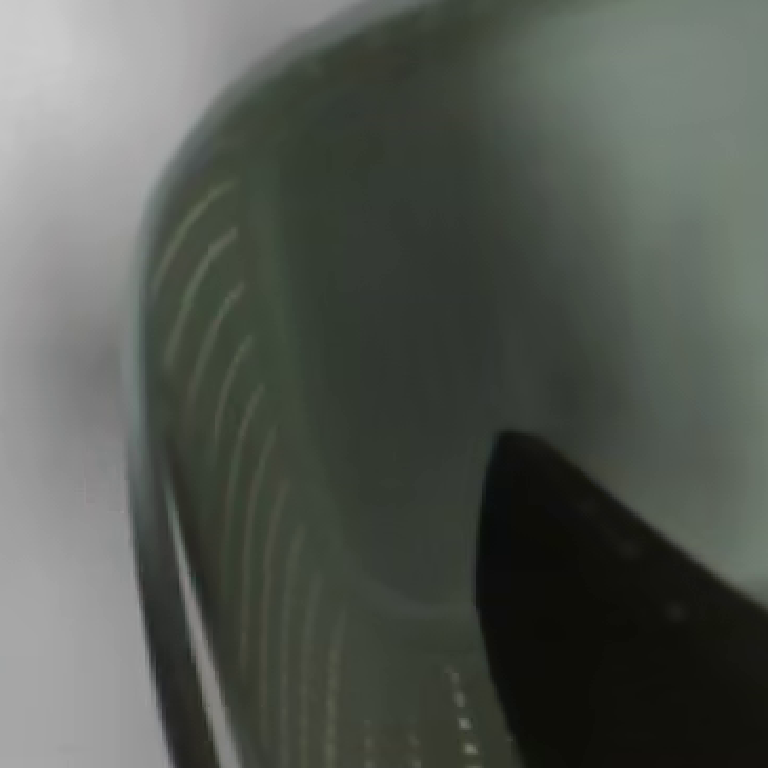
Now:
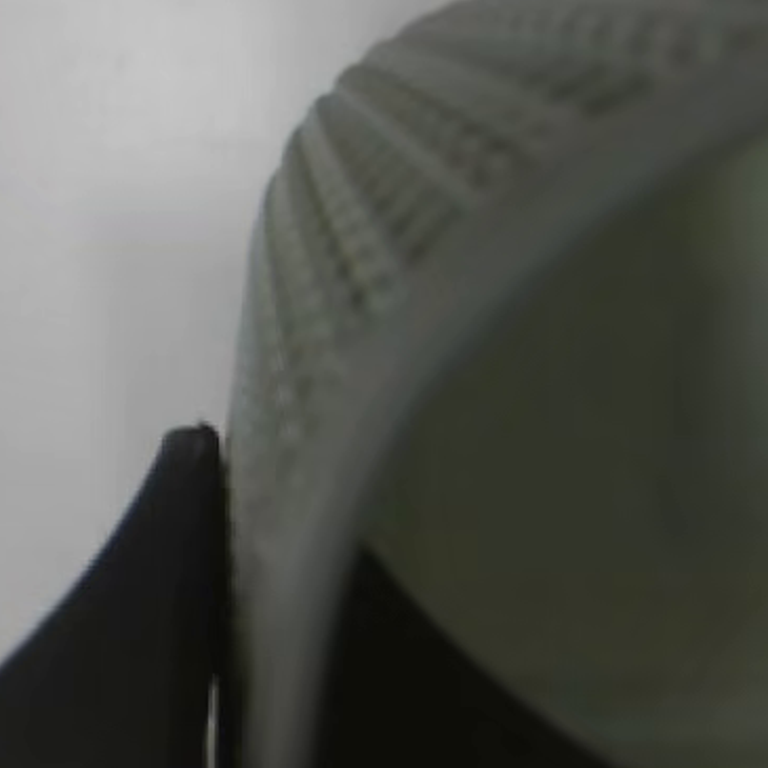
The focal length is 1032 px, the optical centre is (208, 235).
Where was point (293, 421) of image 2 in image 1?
moved
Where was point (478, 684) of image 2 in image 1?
on the gripper
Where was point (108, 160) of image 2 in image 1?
out of view
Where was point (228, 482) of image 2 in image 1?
on the gripper
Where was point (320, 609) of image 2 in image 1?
on the gripper
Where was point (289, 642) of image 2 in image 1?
on the gripper
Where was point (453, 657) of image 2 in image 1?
on the gripper
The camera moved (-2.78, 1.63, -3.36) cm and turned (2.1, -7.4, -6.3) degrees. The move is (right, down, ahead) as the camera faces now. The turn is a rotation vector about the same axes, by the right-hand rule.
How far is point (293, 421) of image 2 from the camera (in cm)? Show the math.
Same point in image 1: it moved, so can't triangulate
Depth ≈ 10.3 cm
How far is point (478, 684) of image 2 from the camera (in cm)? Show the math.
Same point in image 1: it moves with the camera, so can't triangulate
Depth ≈ 7.2 cm
